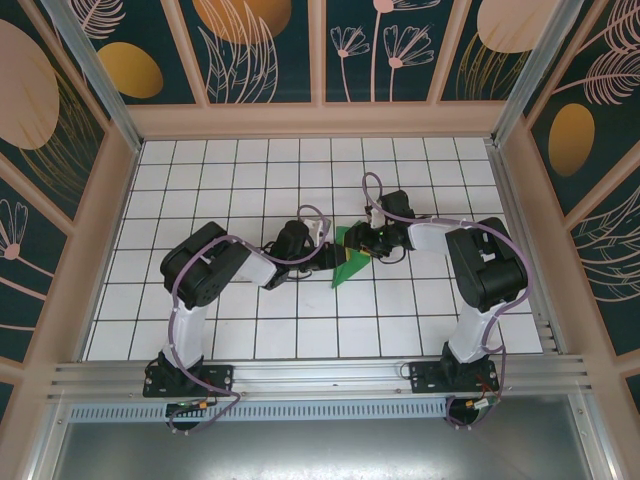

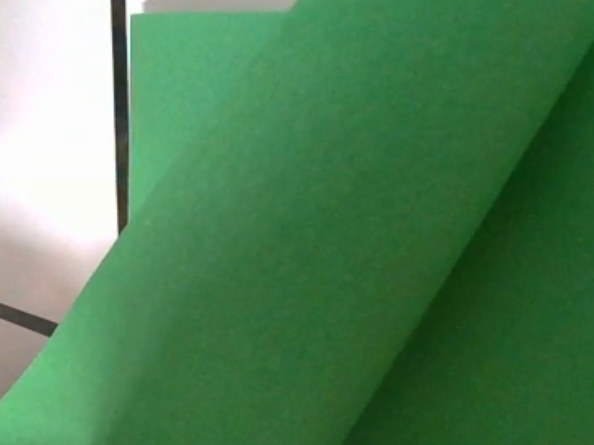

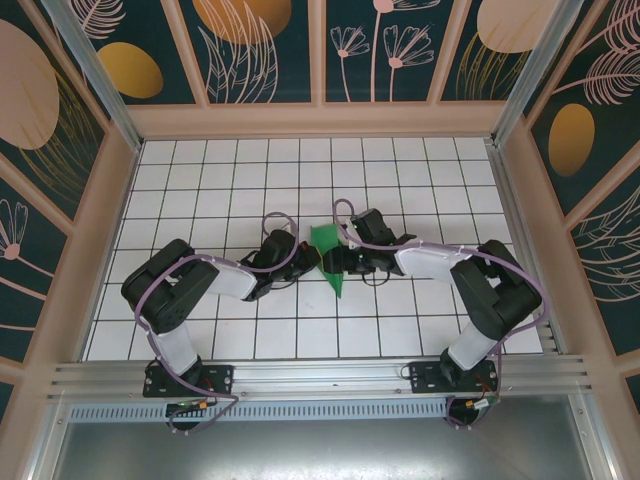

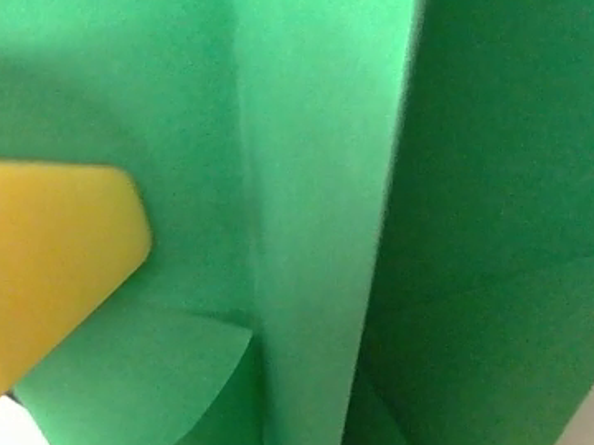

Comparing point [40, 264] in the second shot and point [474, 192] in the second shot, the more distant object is point [40, 264] in the second shot.
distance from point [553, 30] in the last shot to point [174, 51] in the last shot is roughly 54 mm
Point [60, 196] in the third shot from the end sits 129 mm from the camera.
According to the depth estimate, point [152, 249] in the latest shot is 105 mm from the camera.
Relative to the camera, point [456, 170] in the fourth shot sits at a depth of 100 mm.
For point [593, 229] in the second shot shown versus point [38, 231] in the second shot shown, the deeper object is point [38, 231] in the second shot shown.
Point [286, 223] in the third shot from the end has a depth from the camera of 74 mm.
